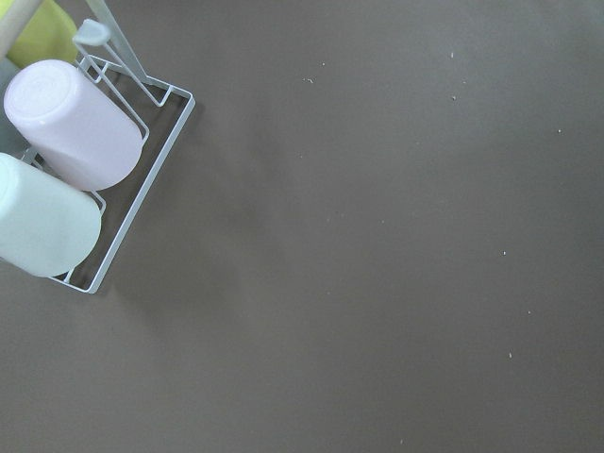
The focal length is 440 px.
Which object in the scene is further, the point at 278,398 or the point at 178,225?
the point at 178,225

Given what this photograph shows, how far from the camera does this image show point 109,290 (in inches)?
16.59

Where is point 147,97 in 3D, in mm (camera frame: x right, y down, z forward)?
(-167, -142, 473)

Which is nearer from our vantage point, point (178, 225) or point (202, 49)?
point (178, 225)

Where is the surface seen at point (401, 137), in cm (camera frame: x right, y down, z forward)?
(10.5, -9.8, 46.7)

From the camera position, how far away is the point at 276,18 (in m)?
0.504

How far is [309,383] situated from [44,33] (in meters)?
0.375

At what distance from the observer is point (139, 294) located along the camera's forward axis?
0.421m

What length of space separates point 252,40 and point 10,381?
0.422 m

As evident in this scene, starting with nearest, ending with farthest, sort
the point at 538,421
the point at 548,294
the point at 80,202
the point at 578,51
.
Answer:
the point at 80,202, the point at 538,421, the point at 548,294, the point at 578,51

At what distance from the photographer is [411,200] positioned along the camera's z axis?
0.448m

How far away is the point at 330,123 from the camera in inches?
18.51

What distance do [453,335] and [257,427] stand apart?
0.199m

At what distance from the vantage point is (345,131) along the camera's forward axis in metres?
0.468

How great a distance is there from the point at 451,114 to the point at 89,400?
457 mm

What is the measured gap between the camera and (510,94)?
1.581 ft

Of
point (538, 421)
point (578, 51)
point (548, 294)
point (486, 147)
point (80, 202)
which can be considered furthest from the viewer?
point (578, 51)

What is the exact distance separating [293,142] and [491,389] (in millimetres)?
307

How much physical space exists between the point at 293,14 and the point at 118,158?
28.1cm

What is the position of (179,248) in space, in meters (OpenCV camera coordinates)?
(-0.121, 0.019, 0.433)

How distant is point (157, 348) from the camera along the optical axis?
40.8 centimetres

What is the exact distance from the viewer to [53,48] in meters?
0.371

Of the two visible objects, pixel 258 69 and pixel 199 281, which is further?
pixel 258 69
